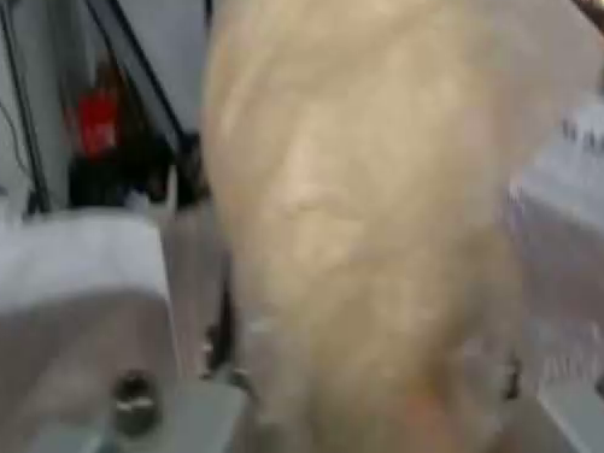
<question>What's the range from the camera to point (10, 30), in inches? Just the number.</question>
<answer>64.0</answer>
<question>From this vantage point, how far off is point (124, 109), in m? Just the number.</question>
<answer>2.643</answer>
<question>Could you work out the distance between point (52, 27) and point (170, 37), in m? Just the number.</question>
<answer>0.681</answer>
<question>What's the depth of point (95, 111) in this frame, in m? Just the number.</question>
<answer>2.505</answer>
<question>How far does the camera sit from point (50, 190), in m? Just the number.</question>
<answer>1.995</answer>
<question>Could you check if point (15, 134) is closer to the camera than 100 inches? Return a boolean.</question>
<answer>true</answer>
